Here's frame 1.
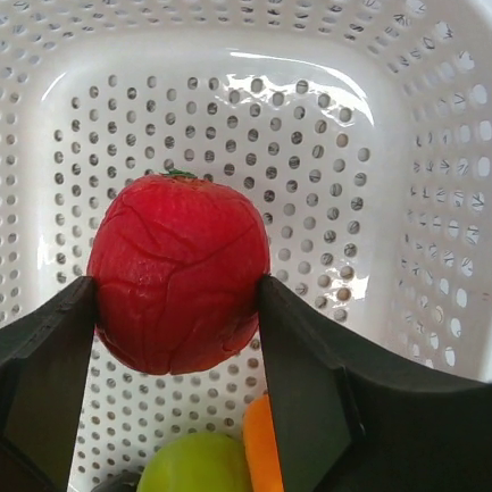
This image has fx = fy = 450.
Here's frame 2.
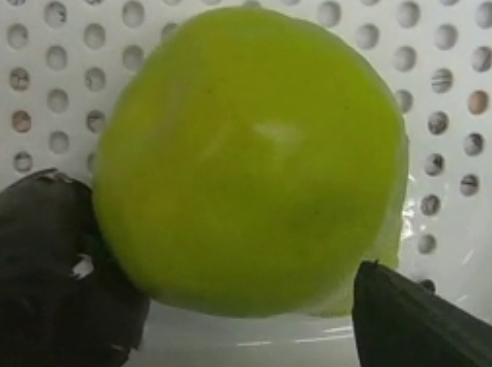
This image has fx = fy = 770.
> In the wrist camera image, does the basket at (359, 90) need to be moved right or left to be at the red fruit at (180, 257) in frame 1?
left
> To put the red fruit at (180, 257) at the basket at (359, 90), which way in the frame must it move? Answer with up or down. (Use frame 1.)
up
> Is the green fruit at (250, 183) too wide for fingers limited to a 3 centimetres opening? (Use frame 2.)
Yes.
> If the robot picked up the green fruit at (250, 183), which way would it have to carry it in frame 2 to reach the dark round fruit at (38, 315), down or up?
down
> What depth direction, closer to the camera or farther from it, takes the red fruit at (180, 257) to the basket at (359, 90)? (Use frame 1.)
farther
